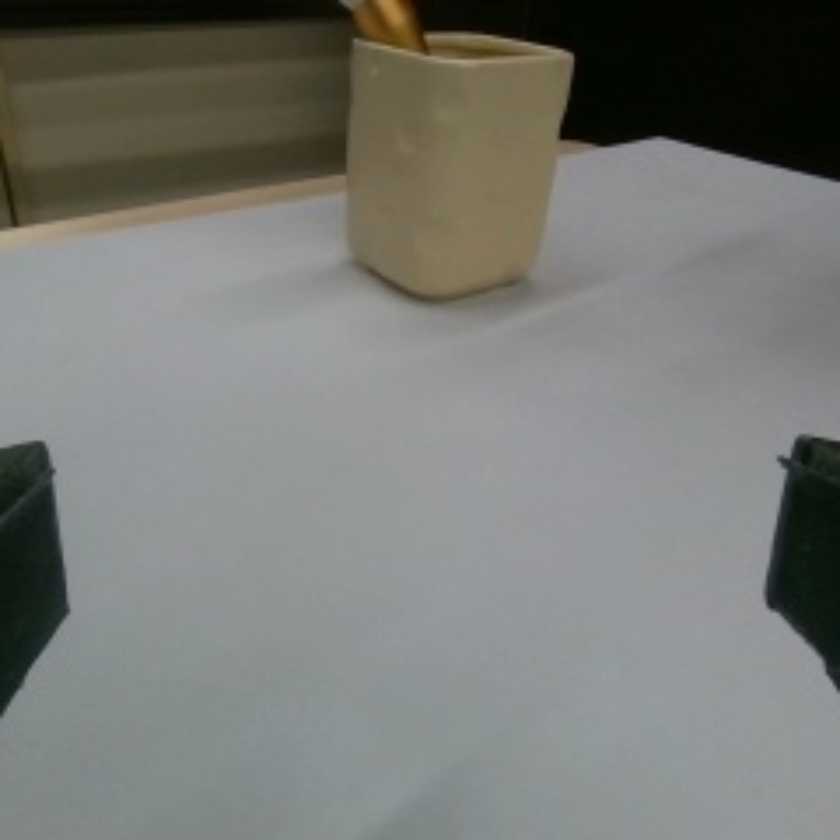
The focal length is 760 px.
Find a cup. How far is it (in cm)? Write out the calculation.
Pixel: (456, 166)
Edge pixels: (348, 148), (558, 148)
Apparent size = 558 - 348 = 210 px
Real size ~ 9.8 cm
Distance from the camera = focal length * real size / apparent size = 760 * 9.8 / 210 = 35.5 cm
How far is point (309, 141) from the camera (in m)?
1.778
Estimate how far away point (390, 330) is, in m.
0.343
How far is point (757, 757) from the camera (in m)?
0.173
